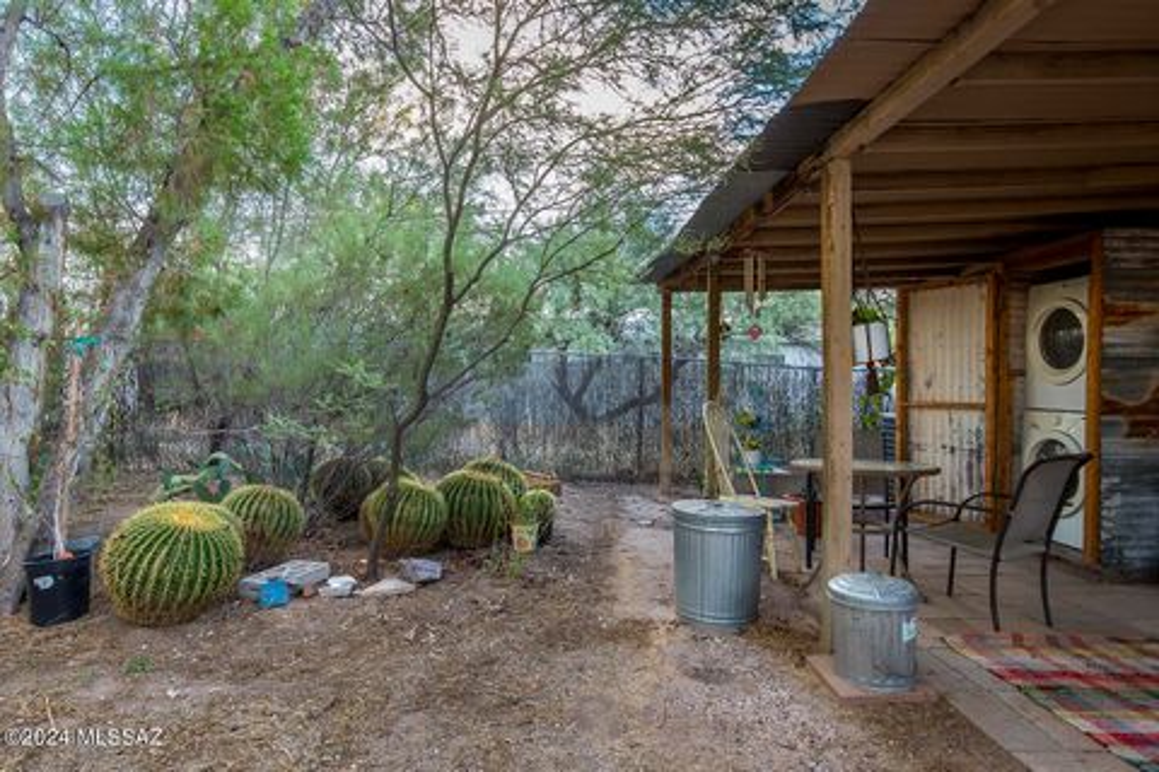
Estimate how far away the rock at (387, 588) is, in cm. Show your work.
Endpoints: (357, 592), (416, 586)
Physical size ≈ 31.3 cm
Size in the image = √((416 − 357)² + (592 − 586)²) = 59 px
Focal length ≈ 710 px
Depth = focal length × physical size / size in the image = 710 × 31.3 / 59 = 376.7 cm
